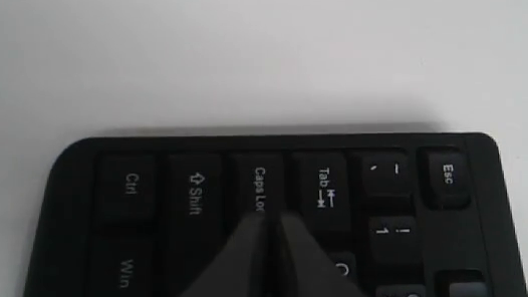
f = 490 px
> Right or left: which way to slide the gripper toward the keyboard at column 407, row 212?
right
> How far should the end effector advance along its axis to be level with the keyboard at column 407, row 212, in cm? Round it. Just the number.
3
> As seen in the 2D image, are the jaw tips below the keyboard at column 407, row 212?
yes
